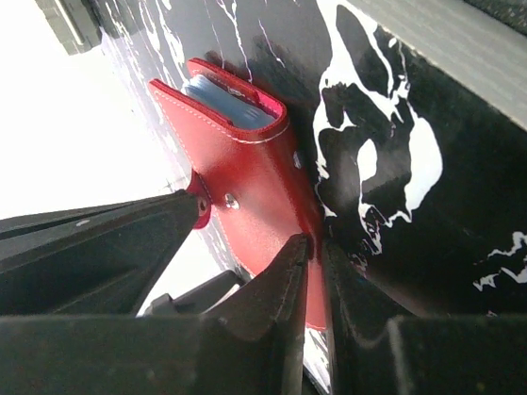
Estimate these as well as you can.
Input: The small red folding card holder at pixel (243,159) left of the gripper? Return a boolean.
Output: True
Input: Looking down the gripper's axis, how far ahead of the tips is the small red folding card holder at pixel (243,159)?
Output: 1.0 cm.
